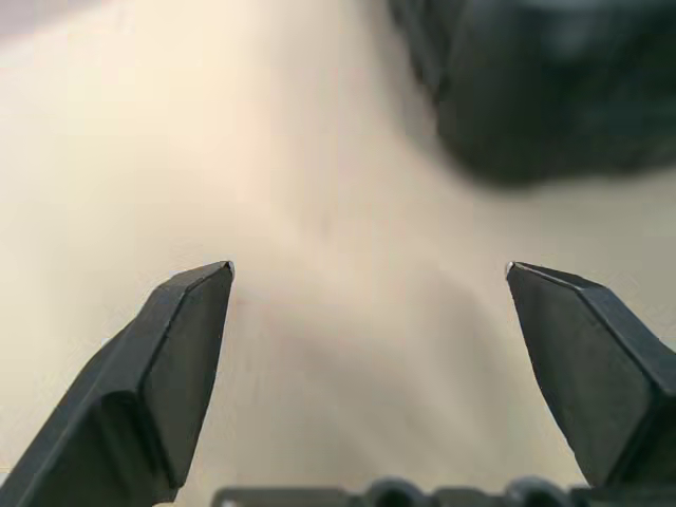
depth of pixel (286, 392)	0.112 m.
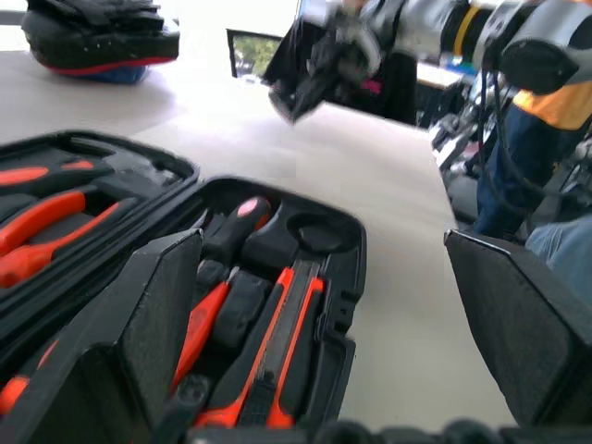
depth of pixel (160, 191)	0.275 m.
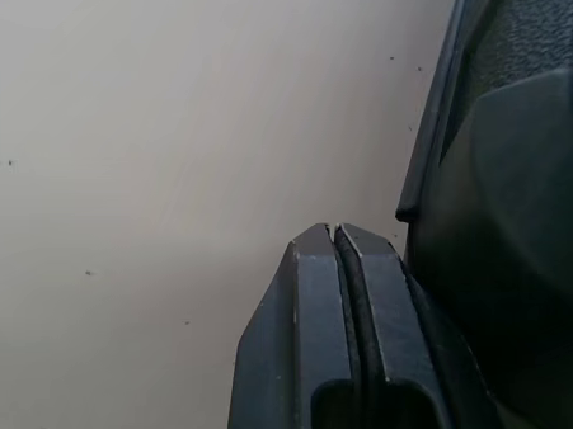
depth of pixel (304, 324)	0.064 m.
